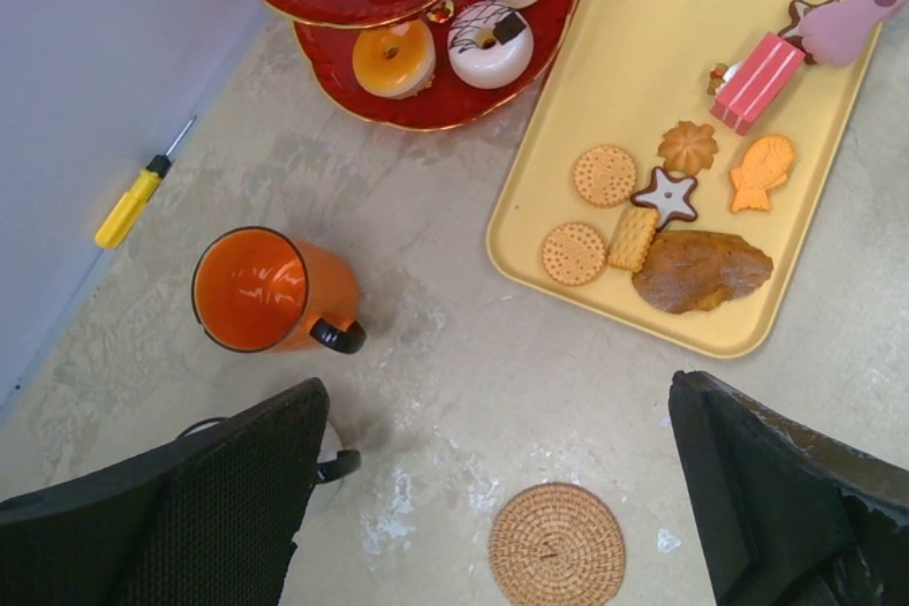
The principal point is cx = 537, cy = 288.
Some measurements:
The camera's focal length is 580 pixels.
> what's the x/y/z offset of the orange mug from the fingertips in m? camera axes: x right, y down, z forward
(-0.199, -0.029, 0.305)
> If the gripper's fingertips are the origin and the axes are the camera's (x right, y down, z forward), what are the star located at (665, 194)'s coordinates in m?
(0.104, -0.095, 0.286)
